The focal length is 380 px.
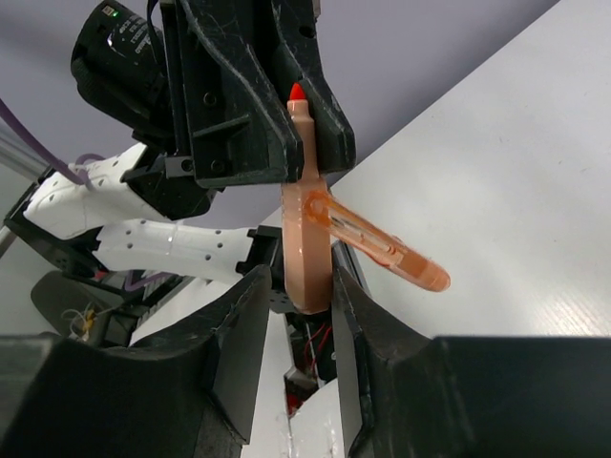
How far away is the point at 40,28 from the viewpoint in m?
0.509

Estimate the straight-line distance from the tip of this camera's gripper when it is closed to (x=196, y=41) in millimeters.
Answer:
110

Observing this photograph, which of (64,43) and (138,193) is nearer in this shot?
(138,193)

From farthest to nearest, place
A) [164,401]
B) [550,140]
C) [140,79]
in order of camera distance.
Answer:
1. [550,140]
2. [140,79]
3. [164,401]

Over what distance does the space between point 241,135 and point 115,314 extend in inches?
113.50

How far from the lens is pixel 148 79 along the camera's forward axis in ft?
0.751

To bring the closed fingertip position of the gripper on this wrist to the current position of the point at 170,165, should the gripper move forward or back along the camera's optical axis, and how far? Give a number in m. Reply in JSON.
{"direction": "forward", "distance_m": 0.033}

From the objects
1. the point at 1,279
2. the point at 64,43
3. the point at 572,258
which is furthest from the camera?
the point at 1,279

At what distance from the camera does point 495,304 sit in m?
0.368

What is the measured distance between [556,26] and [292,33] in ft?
1.847

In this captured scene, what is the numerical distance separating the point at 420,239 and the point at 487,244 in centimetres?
8.8

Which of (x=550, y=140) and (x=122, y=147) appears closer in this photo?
(x=550, y=140)

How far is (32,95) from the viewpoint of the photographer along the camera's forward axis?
557mm

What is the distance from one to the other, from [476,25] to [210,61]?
0.610 m

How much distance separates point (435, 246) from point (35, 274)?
2898 millimetres

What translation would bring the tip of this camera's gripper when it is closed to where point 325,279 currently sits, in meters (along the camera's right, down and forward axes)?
(0.010, 0.000, -0.015)

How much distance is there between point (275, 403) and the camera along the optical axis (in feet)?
1.627

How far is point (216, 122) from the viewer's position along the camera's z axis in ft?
0.548

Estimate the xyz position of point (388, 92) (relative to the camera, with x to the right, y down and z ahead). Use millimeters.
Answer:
(131, -237, 659)

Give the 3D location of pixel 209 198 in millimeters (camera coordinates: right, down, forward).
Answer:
(-85, -22, 307)

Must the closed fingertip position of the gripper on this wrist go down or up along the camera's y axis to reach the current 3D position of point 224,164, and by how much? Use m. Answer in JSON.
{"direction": "up", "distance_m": 0.046}

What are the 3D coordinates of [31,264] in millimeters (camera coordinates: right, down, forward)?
(-1904, 260, 2501)

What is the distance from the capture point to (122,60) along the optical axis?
0.224 meters

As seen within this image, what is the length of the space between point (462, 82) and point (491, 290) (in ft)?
1.251

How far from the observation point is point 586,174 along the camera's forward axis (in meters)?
0.380

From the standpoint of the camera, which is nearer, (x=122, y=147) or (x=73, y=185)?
(x=73, y=185)

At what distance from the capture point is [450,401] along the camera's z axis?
3.2 cm
